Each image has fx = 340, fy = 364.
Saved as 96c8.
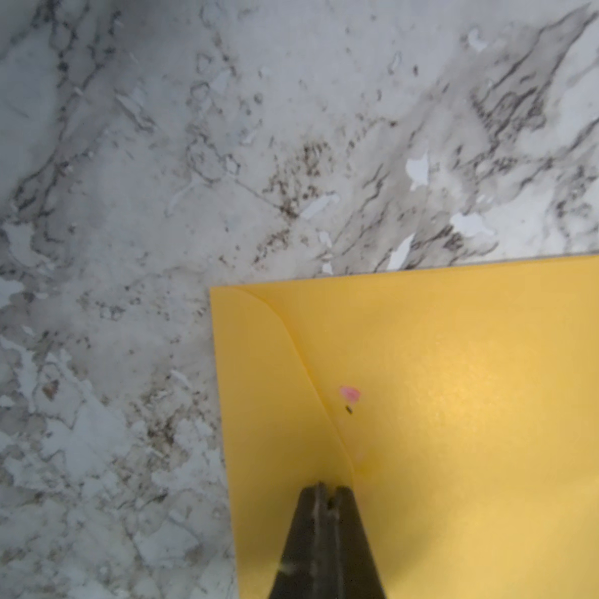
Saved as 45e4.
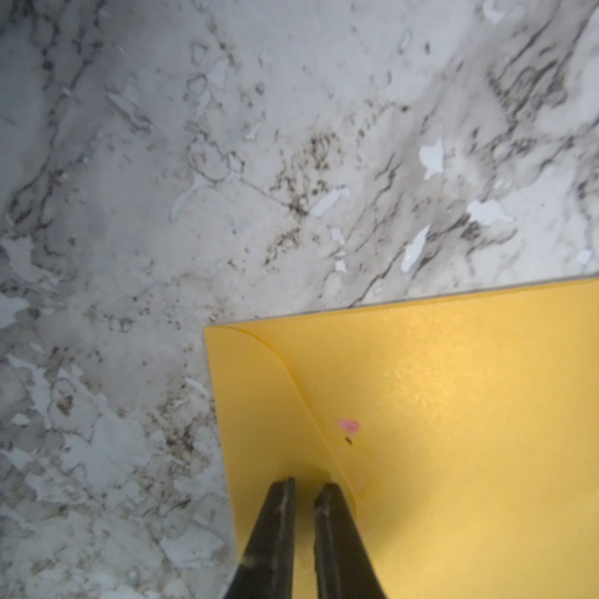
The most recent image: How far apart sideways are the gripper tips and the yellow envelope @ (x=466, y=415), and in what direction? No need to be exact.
Maybe 0.04m right.

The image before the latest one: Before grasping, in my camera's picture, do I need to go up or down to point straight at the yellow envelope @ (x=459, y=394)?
Up, as the camera sees it.

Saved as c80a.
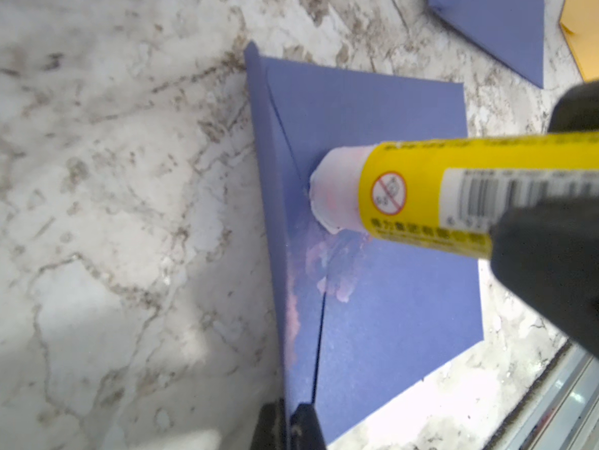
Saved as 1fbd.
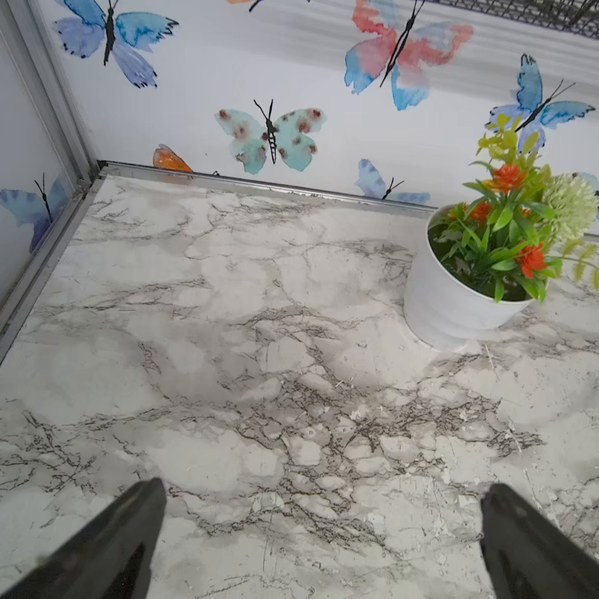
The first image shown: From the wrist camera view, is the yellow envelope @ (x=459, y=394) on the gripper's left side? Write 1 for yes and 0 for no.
0

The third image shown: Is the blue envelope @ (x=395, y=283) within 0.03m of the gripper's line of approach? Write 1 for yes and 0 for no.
0

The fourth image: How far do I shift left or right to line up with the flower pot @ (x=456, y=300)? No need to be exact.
Something like 0.13m right.

